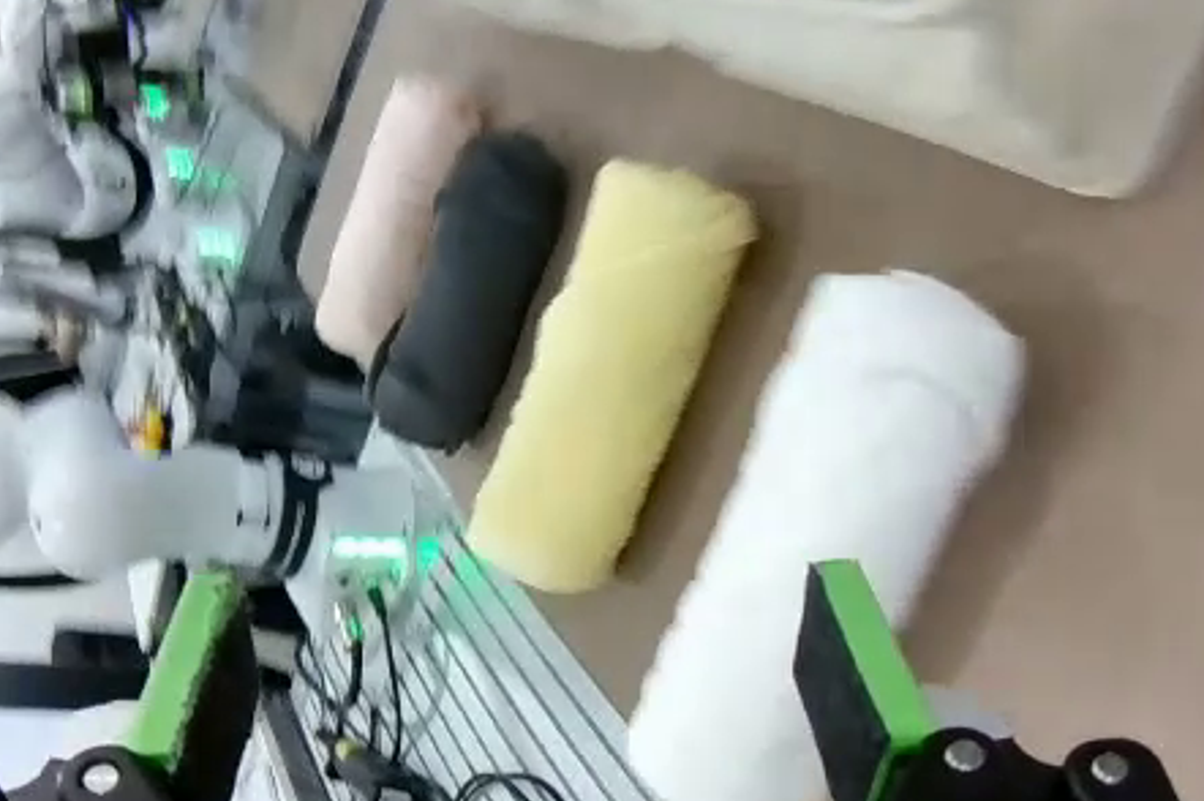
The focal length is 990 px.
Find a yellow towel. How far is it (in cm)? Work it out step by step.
Location: (630, 325)
Opposite edges: (523, 582), (688, 175)
Size in the image = sqrt((688 - 523)^2 + (582 - 175)^2) = 439 px
True size: about 21.1 cm
Depth = focal length * true size / size in the image = 990 * 21.1 / 439 = 47.6 cm
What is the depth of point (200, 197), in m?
2.518
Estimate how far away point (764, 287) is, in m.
0.463
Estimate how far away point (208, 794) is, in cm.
10.9
